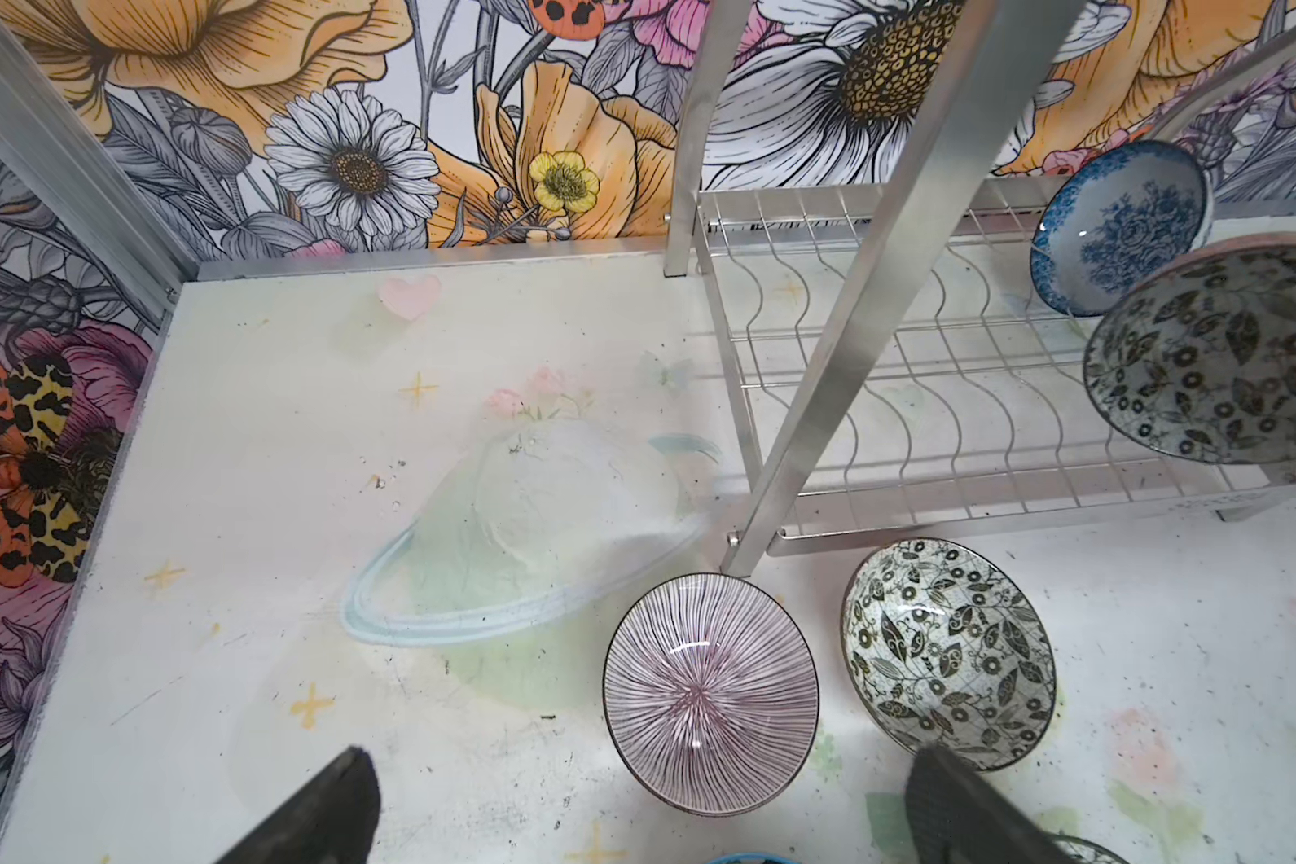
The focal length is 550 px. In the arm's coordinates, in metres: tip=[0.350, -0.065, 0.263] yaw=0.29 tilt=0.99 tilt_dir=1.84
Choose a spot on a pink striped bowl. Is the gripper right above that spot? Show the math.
Pink striped bowl: pixel (706, 680)
Spot straight below the gripper: (628, 803)
Offset right in the picture ≈ 0.045 m
Offset up in the picture ≈ 0.061 m
Picture right, in the arm's axes = (cos(yaw), sin(yaw)) = (cos(0.29), sin(0.29)) = (0.958, 0.286)
Picture up, in the arm's axes = (-sin(yaw), cos(yaw)) = (-0.286, 0.958)
Move = offset right × picture right + offset up × picture up = 0.045 × (0.958, 0.286) + 0.061 × (-0.286, 0.958) = (0.026, 0.071) m
Target = tip + move = (0.350, -0.065) + (0.026, 0.071) = (0.376, 0.006) m
Distance to move = √(0.026² + 0.071²) = 0.076 m
Lined up (within 0.02 m)? 0.076 ≥ 0.02, so no
